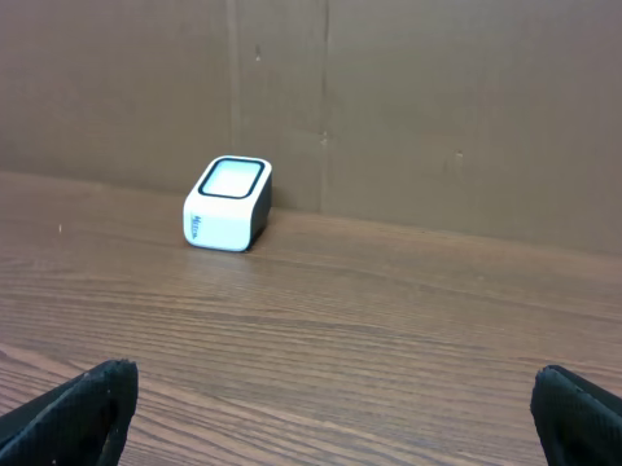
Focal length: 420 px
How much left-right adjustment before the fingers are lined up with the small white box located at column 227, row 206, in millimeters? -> My estimate is 135mm left.
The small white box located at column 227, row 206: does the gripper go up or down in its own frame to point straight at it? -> Move the gripper down.
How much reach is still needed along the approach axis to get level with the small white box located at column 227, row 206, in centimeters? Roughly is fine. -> Around 41cm to go.
